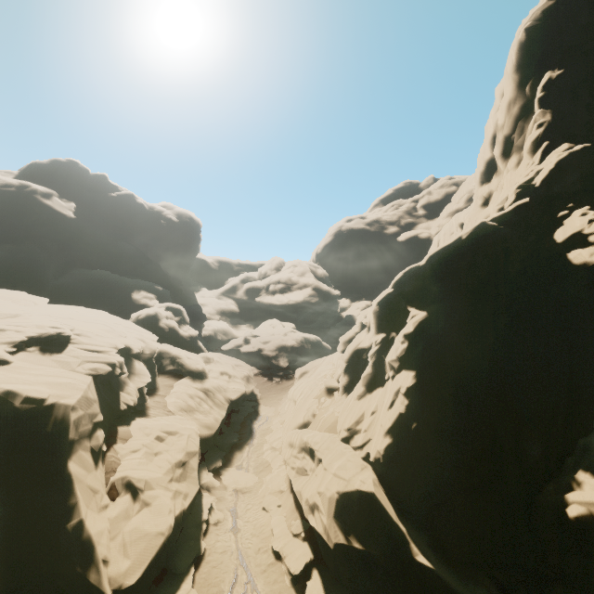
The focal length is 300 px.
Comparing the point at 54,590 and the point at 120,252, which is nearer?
the point at 54,590

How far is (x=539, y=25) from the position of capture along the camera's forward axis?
19.8 meters

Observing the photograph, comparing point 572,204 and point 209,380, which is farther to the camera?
point 209,380

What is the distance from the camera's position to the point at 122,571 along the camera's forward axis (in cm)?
1215

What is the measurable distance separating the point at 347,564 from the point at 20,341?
2138 centimetres

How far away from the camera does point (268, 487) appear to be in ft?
72.0

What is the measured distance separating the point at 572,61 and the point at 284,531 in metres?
33.7

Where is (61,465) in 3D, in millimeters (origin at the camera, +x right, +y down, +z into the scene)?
(-10521, 7533, 13281)

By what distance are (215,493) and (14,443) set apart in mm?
12951

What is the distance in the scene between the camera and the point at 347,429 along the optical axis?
762 inches

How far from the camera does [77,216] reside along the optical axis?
4988 centimetres

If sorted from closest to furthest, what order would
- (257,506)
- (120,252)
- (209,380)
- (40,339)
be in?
(40,339), (257,506), (209,380), (120,252)

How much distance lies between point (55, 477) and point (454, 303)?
20636 millimetres

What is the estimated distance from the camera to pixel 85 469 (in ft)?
46.6

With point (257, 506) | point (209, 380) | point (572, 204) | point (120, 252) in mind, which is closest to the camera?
point (572, 204)

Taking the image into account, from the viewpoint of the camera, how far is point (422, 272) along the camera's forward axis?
17.8 metres

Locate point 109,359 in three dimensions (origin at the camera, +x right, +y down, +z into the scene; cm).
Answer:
(-1245, 417, 1977)

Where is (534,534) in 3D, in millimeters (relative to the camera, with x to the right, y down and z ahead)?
(8851, 8851, 11086)

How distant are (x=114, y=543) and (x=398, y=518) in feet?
42.0

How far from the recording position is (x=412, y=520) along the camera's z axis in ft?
48.2

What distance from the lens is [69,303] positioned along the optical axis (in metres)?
39.9

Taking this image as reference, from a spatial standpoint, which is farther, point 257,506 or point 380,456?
point 257,506

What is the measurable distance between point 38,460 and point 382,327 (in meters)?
19.7
